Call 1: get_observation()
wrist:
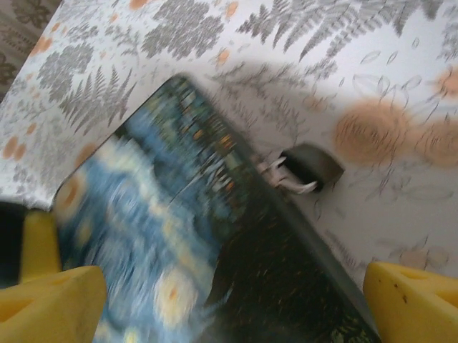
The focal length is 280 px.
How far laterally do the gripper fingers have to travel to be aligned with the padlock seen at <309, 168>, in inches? right 1.8 in
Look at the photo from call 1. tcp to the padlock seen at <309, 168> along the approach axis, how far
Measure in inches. approx. 3.1 in
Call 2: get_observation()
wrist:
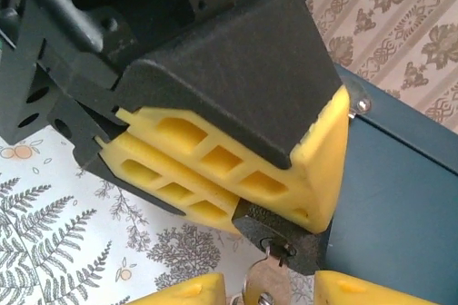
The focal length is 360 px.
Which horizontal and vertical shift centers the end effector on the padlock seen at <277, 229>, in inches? right 0.1 in, then up 0.5 in
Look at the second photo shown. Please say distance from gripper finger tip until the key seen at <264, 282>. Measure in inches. approx. 0.1 in
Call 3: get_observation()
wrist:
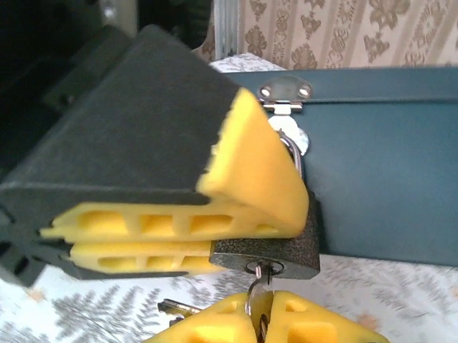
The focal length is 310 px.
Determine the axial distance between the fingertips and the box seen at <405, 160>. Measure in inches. approx. 1.4 in
